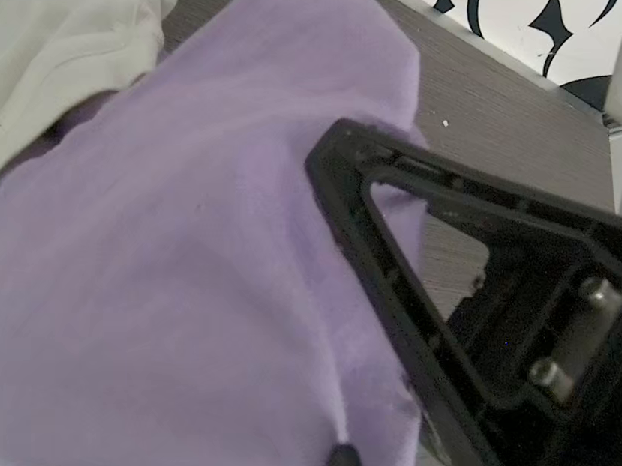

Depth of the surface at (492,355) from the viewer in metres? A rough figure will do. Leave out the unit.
0.12
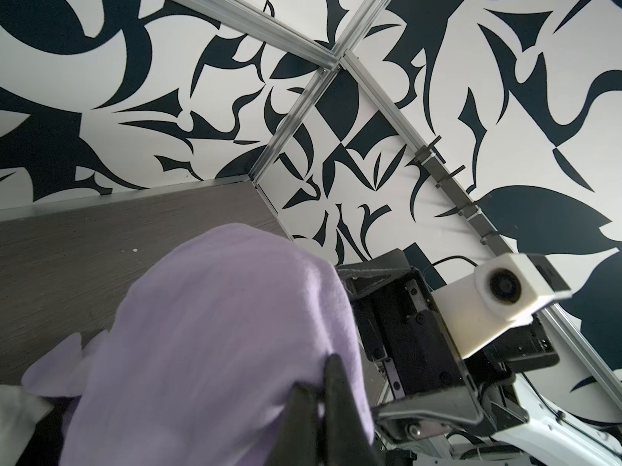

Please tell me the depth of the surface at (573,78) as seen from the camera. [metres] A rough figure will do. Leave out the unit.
0.45
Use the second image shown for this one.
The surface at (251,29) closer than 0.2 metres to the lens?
no
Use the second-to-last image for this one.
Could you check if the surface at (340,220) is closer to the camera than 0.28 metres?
yes
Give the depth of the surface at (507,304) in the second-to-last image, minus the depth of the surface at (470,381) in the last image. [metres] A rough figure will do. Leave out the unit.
-0.05
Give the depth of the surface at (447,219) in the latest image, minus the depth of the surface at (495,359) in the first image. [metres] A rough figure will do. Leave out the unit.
0.50
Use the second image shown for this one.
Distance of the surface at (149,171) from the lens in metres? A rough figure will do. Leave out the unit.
0.60
